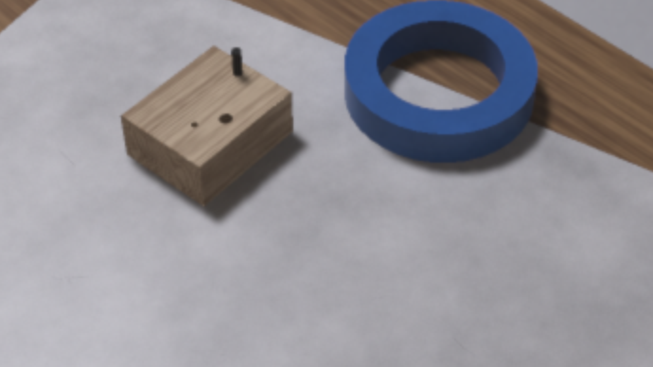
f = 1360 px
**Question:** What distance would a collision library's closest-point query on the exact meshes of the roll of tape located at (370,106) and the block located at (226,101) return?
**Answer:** 35 mm.

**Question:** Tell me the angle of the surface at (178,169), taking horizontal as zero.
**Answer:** 90°.

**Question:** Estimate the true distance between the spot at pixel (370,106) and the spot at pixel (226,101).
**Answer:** 82 mm.

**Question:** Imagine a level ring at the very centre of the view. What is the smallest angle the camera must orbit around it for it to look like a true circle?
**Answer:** 41°.

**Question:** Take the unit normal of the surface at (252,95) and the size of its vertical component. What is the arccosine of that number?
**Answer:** 0°.

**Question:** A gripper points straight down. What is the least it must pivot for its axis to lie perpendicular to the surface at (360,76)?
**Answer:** 1°.

